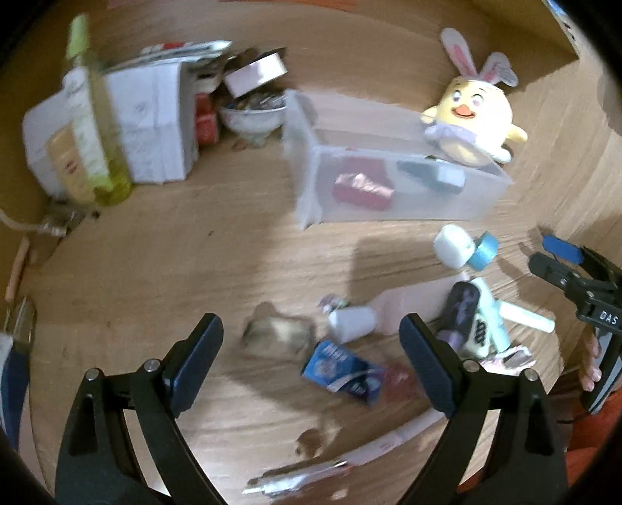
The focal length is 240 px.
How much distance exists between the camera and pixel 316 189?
6.86 inches

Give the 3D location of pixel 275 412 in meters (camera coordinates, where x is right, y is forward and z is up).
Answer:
(-0.020, 0.113, -0.092)

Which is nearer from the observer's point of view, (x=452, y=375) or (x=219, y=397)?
(x=452, y=375)

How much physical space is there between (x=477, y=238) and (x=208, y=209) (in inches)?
11.75

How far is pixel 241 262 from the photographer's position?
17.6cm

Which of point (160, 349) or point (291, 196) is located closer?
point (160, 349)

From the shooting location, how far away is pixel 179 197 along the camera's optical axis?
0.212 meters

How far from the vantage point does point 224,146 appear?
0.281 metres

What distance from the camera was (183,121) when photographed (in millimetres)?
186

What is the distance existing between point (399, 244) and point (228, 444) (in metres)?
0.206

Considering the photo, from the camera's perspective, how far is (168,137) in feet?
0.602

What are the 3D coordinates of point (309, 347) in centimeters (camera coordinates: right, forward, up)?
(-0.1, 14.1, -6.1)

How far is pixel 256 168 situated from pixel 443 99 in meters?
0.378

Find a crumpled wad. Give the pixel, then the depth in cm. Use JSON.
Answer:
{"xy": [278, 330], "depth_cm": 13.8}

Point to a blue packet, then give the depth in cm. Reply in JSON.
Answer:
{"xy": [342, 369], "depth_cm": 12.8}

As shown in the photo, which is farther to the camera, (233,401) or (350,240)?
(350,240)

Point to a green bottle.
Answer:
(93,128)

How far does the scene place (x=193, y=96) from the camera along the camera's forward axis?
0.641 feet

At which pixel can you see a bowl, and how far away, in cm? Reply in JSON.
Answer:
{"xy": [253, 117], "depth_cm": 25.0}

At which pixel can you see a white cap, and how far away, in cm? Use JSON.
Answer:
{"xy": [352, 323], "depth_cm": 13.4}

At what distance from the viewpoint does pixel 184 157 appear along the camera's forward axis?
0.700ft

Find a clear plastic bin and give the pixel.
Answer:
[311, 155]

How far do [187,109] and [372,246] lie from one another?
231 mm
